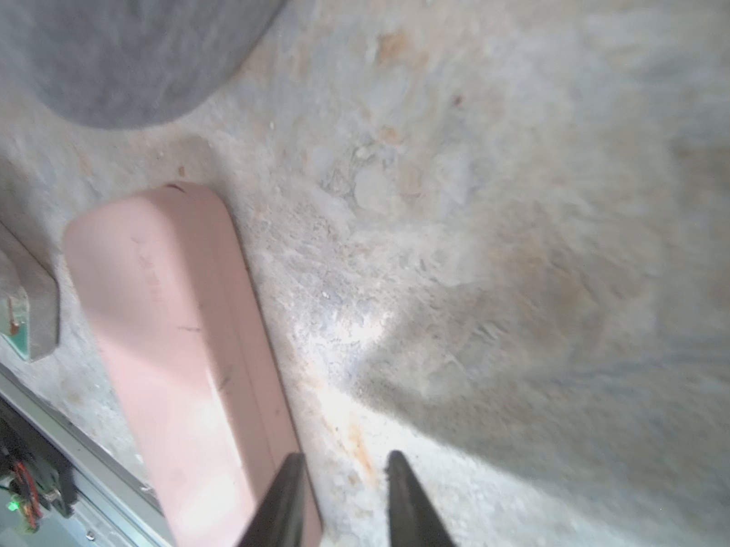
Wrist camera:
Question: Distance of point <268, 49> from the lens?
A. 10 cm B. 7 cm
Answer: A

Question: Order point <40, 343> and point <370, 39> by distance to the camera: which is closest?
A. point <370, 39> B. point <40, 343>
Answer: A

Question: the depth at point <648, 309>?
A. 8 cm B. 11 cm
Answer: A

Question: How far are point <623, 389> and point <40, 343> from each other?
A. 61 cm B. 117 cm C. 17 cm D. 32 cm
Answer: D

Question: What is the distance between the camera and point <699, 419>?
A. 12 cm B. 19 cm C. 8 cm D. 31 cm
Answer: C

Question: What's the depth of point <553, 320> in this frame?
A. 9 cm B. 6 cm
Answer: A

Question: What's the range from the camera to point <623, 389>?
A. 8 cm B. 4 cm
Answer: A

